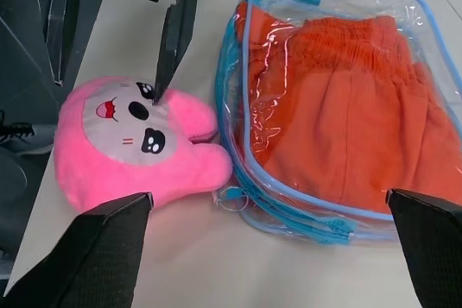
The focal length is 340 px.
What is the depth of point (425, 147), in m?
0.228
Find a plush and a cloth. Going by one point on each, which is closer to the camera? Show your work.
Plush: at (121, 144), depth ~ 17.8 cm
Cloth: at (351, 125), depth ~ 23.2 cm
Compare the depths: 17.8 < 23.2
Closer to the camera: plush
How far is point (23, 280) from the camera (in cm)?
5.8
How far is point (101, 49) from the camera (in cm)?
28.5
